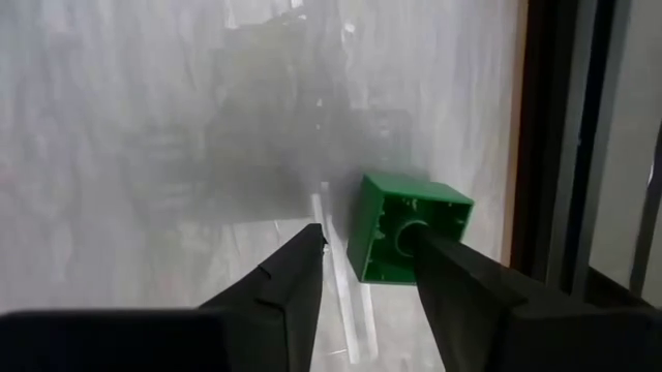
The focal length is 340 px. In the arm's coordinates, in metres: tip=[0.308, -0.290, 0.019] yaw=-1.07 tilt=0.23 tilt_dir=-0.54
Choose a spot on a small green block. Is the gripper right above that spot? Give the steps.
Small green block: at (393, 223)
Where the gripper would land: (360, 238)
Error right in the picture ≈ 0.011 m
Error up in the picture ≈ 0.005 m
Picture right, in the arm's axes = (cos(yaw), sin(yaw)) = (cos(-1.07), sin(-1.07)) = (0.480, -0.877)
Picture up, in the arm's axes = (-sin(yaw), cos(yaw)) = (0.877, 0.480)
Move = error right × picture right + error up × picture up = 0.011 × (0.480, -0.877) + 0.005 × (0.877, 0.480) = (0.010, -0.007) m
Target = tip + move = (0.308, -0.290) + (0.010, -0.007) = (0.318, -0.297) m
Length of the move = √(0.010² + (-0.007)²) = 0.012 m
Lined up (within 0.02 m)? 0.012 < 0.02, so yes
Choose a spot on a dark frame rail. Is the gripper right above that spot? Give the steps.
Dark frame rail: at (538, 145)
Where the gripper would land: (360, 238)
Error right in the picture ≈ 0.073 m
Error up in the picture ≈ 0.030 m
Picture right, in the arm's axes = (cos(yaw), sin(yaw)) = (cos(-1.07), sin(-1.07)) = (0.480, -0.877)
Picture up, in the arm's axes = (-sin(yaw), cos(yaw)) = (0.877, 0.480)
Move = error right × picture right + error up × picture up = 0.073 × (0.480, -0.877) + 0.030 × (0.877, 0.480) = (0.061, -0.050) m
Target = tip + move = (0.308, -0.290) + (0.061, -0.050) = (0.369, -0.340) m
Length of the move = √(0.061² + (-0.050)²) = 0.079 m
Lined up (within 0.02 m)? 0.079 ≥ 0.02, so no
